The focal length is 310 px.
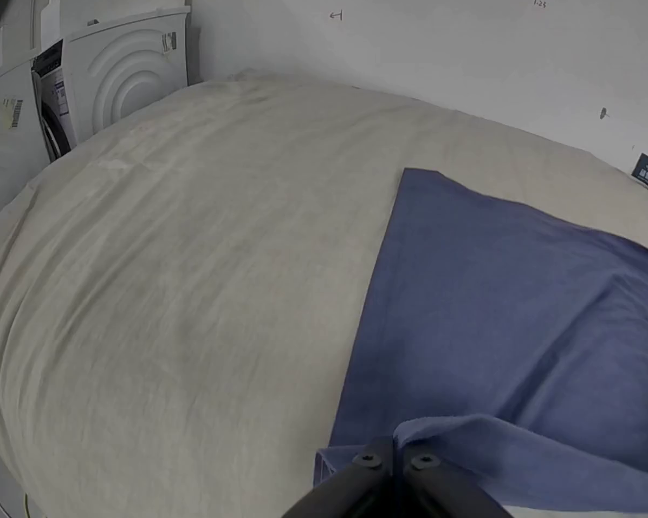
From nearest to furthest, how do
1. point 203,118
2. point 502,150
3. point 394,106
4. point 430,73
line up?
point 502,150
point 203,118
point 394,106
point 430,73

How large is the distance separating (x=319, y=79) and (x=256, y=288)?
1044 millimetres

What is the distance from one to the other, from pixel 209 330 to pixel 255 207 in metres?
0.165

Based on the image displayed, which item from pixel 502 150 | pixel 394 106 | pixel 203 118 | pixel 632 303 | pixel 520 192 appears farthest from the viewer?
pixel 394 106

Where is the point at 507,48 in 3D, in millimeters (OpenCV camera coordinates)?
(528, -720, 733)

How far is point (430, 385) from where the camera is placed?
19.3 cm

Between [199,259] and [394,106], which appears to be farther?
[394,106]

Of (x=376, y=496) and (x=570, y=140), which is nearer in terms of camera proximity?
(x=376, y=496)

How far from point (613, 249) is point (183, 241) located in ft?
1.863

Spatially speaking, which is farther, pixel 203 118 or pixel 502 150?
pixel 203 118

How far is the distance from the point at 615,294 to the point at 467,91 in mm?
885

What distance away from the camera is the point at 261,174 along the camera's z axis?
0.411 meters

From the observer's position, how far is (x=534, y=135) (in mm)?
782

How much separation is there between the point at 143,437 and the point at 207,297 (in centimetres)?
12.5

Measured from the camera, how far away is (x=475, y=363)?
20.4cm

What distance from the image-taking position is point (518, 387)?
186mm

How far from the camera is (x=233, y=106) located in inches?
27.30

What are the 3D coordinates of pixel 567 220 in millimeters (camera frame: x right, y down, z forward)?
(371, -77, 374)

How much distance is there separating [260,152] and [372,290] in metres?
0.317

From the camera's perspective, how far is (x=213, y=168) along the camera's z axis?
16.98 inches

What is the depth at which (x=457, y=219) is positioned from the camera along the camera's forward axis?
0.339 m

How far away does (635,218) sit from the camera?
42.3 centimetres

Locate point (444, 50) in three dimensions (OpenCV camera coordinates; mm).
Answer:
(343, -714, 830)
